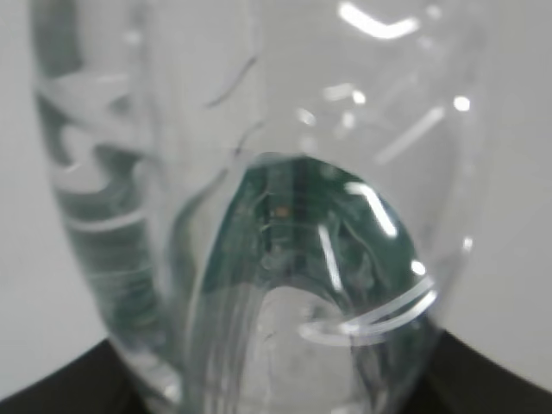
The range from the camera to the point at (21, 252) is 33.8 cm.
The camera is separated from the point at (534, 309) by 33.9 cm.
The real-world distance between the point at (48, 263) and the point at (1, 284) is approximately 6.1 cm.
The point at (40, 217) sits 36.2 cm from the camera.
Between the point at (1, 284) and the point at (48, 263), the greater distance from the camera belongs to the point at (48, 263).
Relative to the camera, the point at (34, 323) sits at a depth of 35.3 cm.
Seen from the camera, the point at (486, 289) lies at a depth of 33.5 cm.
